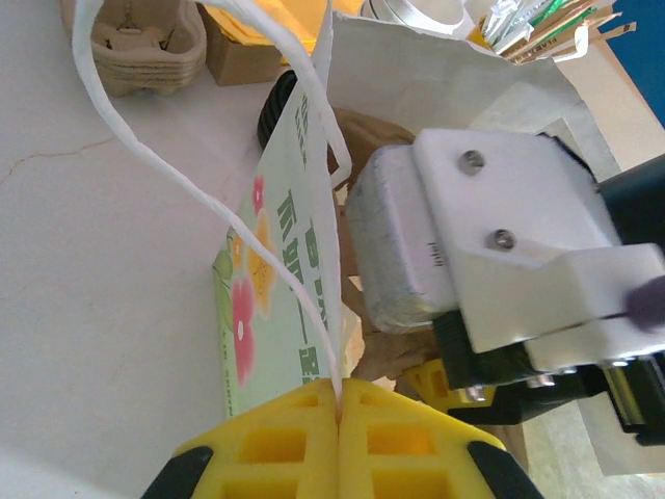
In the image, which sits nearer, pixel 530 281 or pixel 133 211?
pixel 530 281

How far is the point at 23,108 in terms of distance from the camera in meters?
0.333

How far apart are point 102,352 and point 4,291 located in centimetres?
7.7

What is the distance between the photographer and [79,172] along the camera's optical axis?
33.2cm

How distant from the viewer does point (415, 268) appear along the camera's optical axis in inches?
3.25

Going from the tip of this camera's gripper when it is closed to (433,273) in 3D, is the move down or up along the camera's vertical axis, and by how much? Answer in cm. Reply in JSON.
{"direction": "up", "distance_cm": 3.0}

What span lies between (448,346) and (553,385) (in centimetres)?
6.0

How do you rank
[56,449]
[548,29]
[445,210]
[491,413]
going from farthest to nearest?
[548,29], [56,449], [491,413], [445,210]

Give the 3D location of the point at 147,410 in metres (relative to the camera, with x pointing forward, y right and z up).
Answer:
(0.289, -0.132, -0.115)

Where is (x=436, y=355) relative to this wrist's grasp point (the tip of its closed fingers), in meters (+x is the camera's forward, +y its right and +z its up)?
(0.081, 0.043, -0.011)

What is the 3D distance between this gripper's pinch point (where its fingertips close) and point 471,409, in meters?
0.080

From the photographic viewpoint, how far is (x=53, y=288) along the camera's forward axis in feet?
0.961

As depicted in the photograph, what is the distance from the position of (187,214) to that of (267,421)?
31.5 centimetres

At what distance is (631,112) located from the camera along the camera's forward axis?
61.1 centimetres

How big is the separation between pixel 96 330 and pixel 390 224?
28.4 centimetres

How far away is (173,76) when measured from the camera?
1.129ft

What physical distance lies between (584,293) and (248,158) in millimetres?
379

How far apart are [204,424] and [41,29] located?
0.376m

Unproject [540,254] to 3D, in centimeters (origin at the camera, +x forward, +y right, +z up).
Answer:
(8.5, 4.3, -0.1)

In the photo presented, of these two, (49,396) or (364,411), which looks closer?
(364,411)

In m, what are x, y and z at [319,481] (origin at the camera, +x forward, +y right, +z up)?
(0.055, -0.002, -0.032)

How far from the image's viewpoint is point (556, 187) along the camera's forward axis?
0.317ft

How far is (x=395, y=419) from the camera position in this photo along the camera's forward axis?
0.236ft

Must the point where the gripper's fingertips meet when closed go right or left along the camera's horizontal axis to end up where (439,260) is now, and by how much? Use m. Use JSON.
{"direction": "right", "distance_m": 0.020}

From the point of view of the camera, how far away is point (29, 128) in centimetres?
32.9

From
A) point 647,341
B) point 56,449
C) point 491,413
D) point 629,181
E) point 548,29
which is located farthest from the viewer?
point 548,29
